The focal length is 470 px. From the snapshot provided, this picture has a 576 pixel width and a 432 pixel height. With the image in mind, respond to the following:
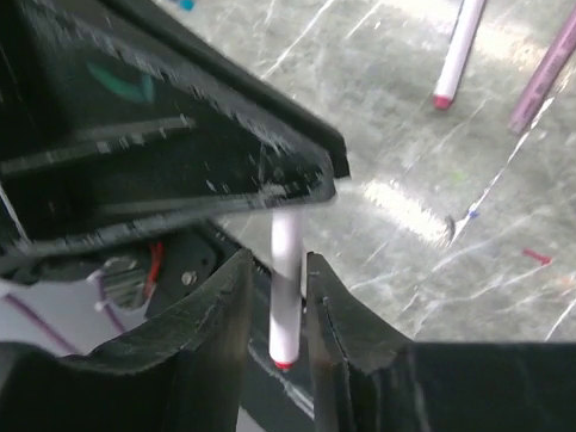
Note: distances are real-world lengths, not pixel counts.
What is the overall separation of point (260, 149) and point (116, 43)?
40 mm

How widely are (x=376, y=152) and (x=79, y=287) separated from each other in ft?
1.217

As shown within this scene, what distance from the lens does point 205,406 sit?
95 millimetres

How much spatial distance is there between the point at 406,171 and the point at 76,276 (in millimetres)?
264

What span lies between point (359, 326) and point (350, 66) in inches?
11.27

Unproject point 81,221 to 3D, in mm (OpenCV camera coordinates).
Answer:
(-57, 1, 130)

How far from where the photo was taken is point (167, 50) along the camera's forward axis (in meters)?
0.108

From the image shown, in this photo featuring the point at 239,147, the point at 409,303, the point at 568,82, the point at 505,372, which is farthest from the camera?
the point at 409,303

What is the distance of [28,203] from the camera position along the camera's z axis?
0.121m

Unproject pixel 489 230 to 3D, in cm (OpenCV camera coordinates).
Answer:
(13.1, 1.0, 30.2)

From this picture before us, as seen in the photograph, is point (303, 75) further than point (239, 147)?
Yes

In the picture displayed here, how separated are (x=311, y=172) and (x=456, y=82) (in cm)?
22.1

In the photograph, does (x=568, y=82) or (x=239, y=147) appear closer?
(x=239, y=147)

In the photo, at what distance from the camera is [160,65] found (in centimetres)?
10.6

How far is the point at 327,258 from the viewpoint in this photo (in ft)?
1.198

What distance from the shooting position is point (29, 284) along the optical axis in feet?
1.134

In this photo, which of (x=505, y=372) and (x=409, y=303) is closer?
(x=505, y=372)

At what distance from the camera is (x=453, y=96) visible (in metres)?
0.300

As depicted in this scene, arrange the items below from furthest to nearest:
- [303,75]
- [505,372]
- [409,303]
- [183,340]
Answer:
[303,75] > [409,303] > [183,340] > [505,372]

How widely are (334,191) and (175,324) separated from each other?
0.170ft

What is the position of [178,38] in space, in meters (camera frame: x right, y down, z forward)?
(-0.027, -0.043, 0.114)

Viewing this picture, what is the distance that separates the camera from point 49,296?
554 mm

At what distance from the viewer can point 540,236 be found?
287 millimetres
